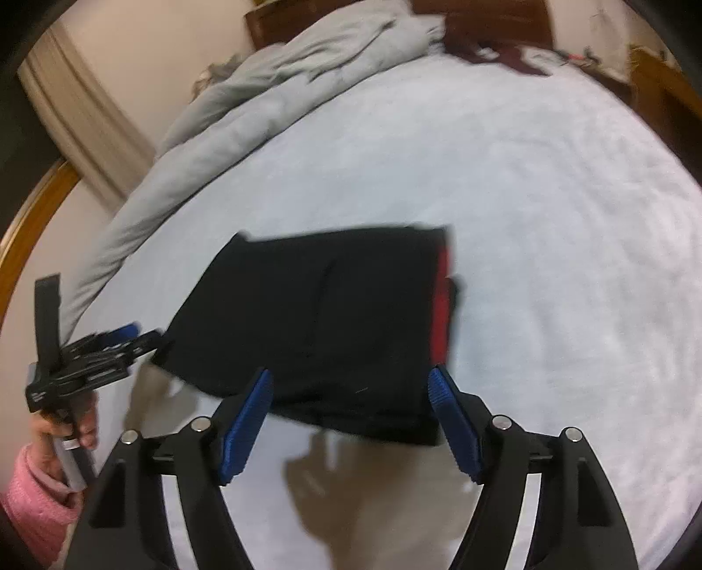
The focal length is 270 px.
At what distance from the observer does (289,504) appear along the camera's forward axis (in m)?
0.174

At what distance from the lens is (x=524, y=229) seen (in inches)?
9.29

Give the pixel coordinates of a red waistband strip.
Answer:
(441, 302)

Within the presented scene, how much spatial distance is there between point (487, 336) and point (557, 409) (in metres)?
0.087

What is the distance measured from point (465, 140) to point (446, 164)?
0.085 m

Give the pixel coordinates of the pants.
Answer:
[333,316]

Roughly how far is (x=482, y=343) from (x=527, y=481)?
0.390ft

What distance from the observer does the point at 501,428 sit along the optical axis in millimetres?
68

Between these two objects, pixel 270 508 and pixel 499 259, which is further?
pixel 499 259

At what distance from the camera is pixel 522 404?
6.23 inches

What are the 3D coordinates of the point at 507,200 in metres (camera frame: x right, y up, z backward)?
(0.188, 0.117, -0.266)

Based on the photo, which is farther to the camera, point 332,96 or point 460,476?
point 332,96

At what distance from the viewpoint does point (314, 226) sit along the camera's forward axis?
0.353m

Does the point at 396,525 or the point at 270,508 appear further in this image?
the point at 270,508

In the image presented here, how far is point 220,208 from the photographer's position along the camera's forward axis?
1.623 ft

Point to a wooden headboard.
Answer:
(491,16)

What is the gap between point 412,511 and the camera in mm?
146

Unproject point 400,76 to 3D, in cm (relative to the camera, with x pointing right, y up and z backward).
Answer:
(15.9, 70.5, -62.9)

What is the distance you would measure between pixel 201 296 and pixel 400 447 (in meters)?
0.277

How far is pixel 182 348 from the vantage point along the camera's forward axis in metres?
0.254
